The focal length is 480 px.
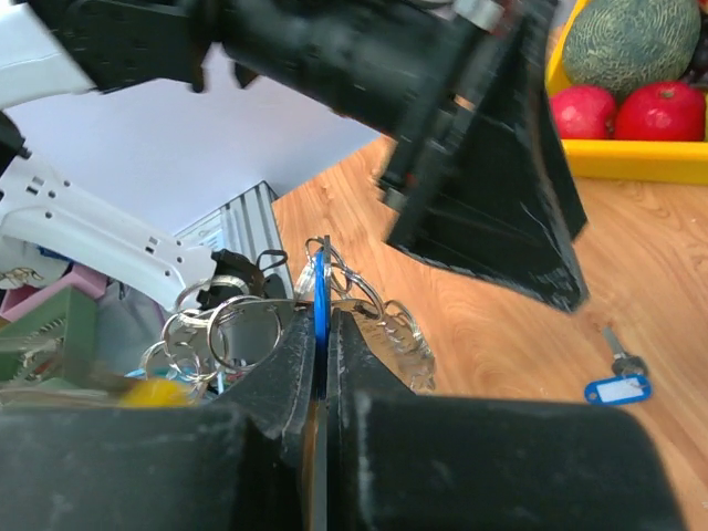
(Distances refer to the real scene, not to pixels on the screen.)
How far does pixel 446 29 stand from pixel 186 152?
0.608 m

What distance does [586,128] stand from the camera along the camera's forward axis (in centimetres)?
48.4

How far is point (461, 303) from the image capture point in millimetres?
510

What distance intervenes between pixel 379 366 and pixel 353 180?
609mm

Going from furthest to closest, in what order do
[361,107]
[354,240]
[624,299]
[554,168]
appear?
[354,240] > [624,299] > [554,168] > [361,107]

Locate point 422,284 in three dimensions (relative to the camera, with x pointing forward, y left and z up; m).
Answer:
(0.543, -0.076, -0.022)

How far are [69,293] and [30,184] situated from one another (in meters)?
0.444

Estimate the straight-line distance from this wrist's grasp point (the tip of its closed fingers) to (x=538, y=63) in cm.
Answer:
11.1

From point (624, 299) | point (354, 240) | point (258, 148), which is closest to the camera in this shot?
point (624, 299)

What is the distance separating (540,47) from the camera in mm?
151

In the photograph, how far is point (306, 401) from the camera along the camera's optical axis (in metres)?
0.078

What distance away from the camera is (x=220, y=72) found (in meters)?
0.638

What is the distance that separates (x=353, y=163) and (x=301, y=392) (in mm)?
654

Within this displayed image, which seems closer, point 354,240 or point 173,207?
point 354,240

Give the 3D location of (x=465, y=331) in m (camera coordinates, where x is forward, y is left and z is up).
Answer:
(0.490, -0.112, -0.067)

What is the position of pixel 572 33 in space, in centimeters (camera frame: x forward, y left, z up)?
(51.4, -23.1, 24.6)

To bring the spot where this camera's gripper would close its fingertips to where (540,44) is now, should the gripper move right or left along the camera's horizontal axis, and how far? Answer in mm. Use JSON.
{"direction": "right", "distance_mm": 74}

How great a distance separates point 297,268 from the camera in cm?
64.4

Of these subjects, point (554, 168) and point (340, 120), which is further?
point (340, 120)

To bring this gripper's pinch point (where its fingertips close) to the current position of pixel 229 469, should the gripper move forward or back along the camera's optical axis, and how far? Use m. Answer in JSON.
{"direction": "back", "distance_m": 0.115}

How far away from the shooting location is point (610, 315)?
0.439 m

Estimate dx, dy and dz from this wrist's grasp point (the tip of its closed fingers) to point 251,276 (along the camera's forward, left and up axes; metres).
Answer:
(0.345, 0.092, 0.006)

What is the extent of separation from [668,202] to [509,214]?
375 mm

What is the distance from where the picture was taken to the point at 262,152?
74.9 centimetres

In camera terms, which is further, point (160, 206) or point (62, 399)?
point (160, 206)

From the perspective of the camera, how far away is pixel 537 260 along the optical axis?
0.196 meters

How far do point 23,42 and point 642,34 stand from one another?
0.513 metres
